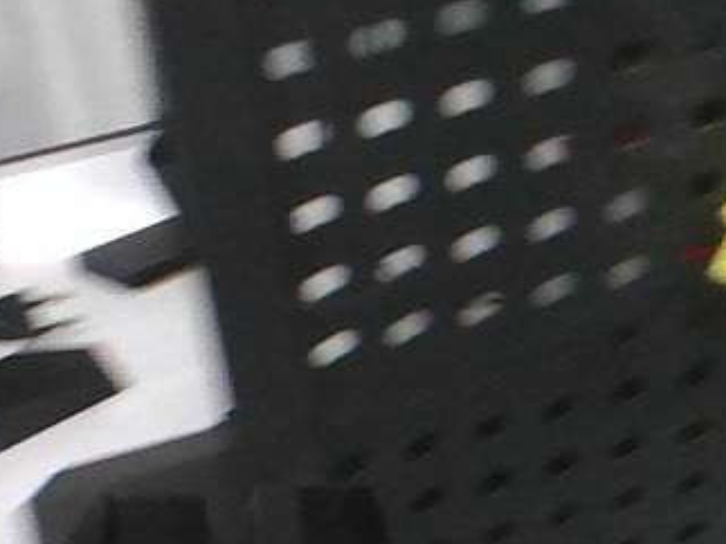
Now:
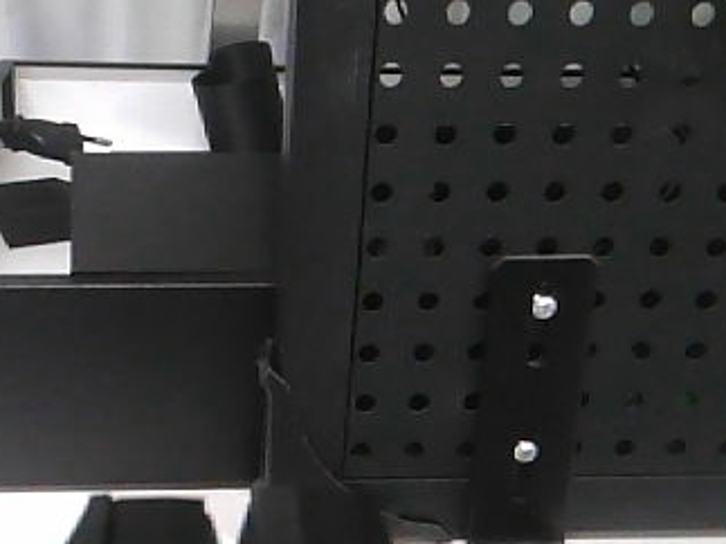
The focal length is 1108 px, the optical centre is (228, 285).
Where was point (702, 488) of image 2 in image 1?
out of view
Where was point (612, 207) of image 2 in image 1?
[629, 513]
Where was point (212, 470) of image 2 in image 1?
out of view
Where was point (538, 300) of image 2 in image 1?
out of view
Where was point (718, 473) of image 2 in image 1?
out of view
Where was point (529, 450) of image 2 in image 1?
out of view
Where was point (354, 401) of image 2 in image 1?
out of view
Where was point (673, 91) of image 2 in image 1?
[675, 394]
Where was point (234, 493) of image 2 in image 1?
out of view
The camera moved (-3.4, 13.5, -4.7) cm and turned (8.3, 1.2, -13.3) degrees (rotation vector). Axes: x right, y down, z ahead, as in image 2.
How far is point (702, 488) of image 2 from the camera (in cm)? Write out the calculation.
Same point in image 1: out of view, so can't triangulate
Depth: about 34.2 cm
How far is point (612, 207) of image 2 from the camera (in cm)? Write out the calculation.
Same point in image 1: (629, 513)
Lens distortion: small
With the camera's turn undone = (629, 513) rotated by (-8.3, -1.2, 13.3) degrees = (537, 772)
Disparity in y = 772 - 207 = 565 px
Pixels from centre = 772 - 285 = 487 px
Depth = (focal length * move down - pixels from centre * move ahead) / disparity = (1108 * 13.5 - 487 * (-4.7)) / 565 = (14958 - (-2288.9)) / 565 = 17246.9 / 565 = 30.5 cm
